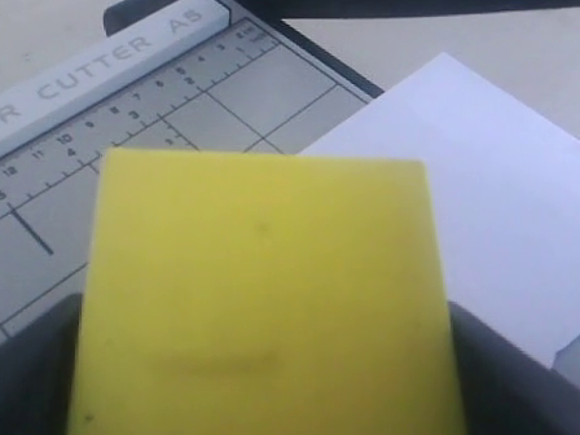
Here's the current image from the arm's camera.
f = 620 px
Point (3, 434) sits 0.070 m from the camera.
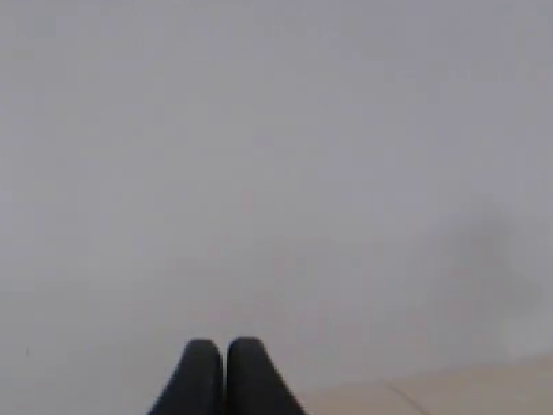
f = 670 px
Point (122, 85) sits 0.632 m from the camera.
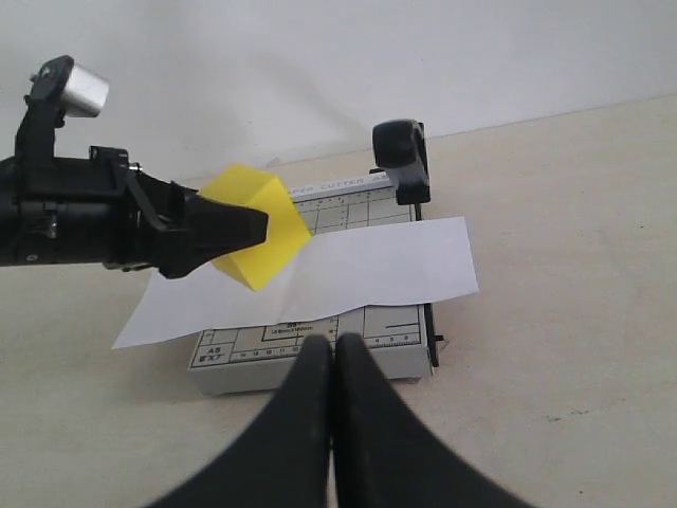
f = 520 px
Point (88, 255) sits 0.303 m from the camera.
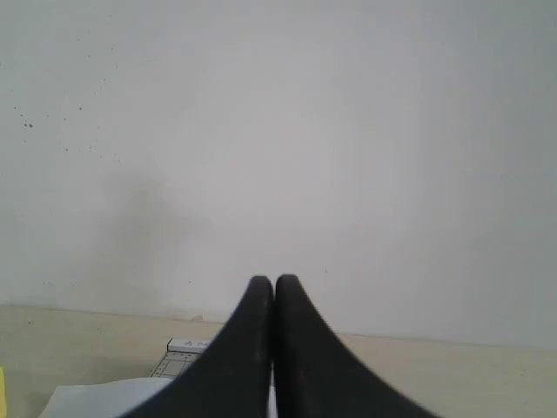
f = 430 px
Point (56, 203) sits 0.730 m from the camera.
